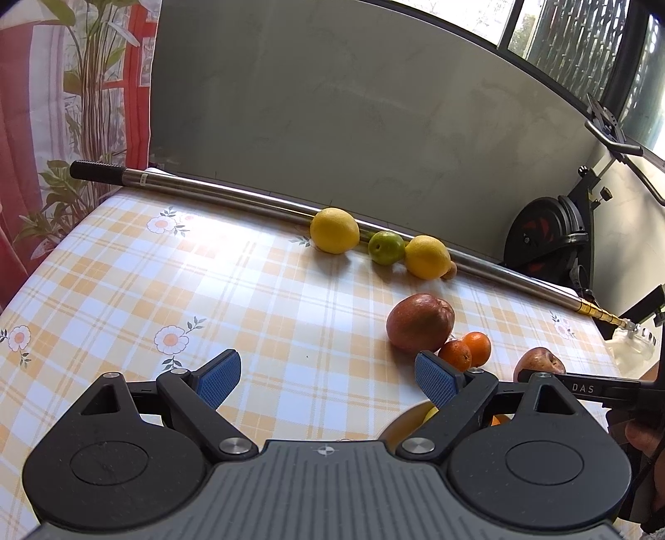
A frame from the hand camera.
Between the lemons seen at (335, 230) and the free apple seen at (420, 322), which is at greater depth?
The more distant is the lemons.
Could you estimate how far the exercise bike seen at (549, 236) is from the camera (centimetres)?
Roughly 106.3 centimetres.
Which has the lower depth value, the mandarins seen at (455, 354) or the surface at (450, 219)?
The mandarins seen at (455, 354) is closer to the camera.
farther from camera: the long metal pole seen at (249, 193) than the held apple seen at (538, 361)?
Yep
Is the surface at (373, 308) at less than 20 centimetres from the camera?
Nope
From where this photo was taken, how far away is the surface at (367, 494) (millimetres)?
About 48 millimetres.
